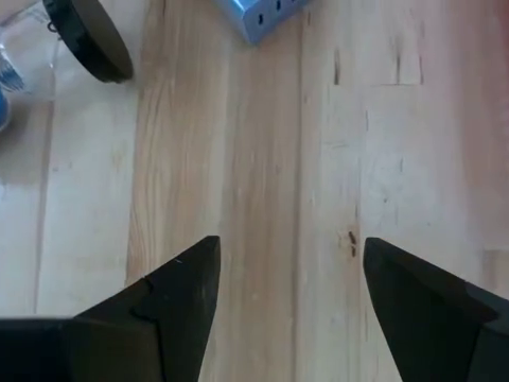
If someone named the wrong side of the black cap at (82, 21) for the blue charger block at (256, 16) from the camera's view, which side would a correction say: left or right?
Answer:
right
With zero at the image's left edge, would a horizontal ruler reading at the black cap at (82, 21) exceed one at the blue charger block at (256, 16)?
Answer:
no
